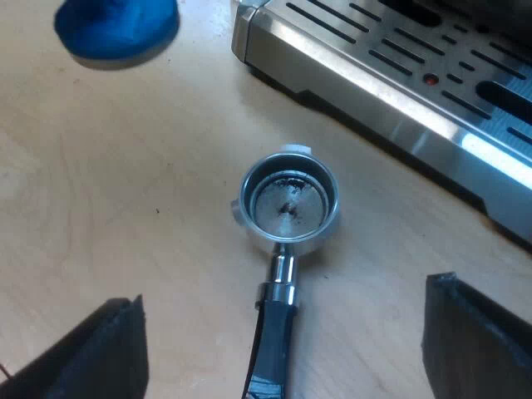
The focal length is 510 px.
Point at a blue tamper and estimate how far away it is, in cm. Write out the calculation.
Position in the image: (115, 29)
Edges: (56, 29), (177, 29)
Size in pixels = 177 − 56 = 121 px
Physical size ≈ 4.7 cm
Distance = focal length × physical size / size in pixels = 510 × 4.7 / 121 = 19.8 cm
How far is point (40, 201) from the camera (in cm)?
37.5
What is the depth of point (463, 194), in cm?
36.8
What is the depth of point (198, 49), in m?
0.45
